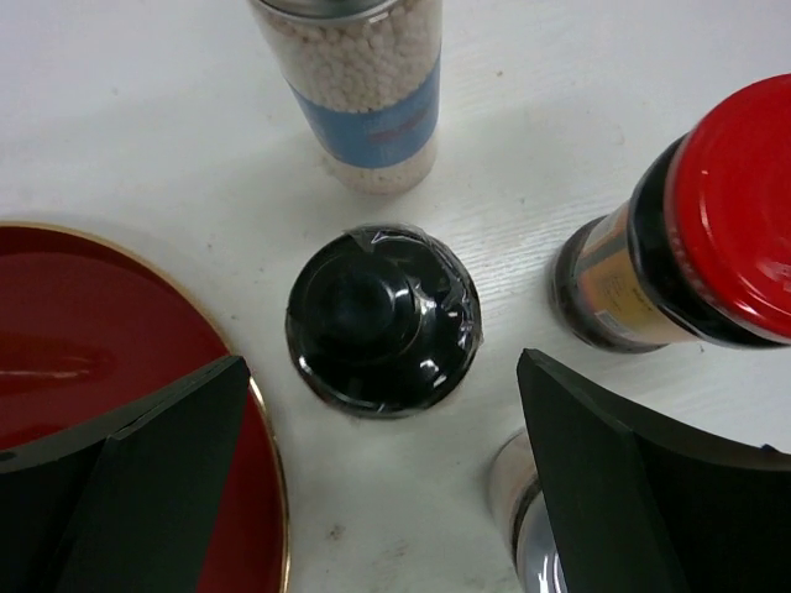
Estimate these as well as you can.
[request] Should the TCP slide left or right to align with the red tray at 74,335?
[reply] left
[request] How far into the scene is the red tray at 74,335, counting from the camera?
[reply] approx. 25.7 cm
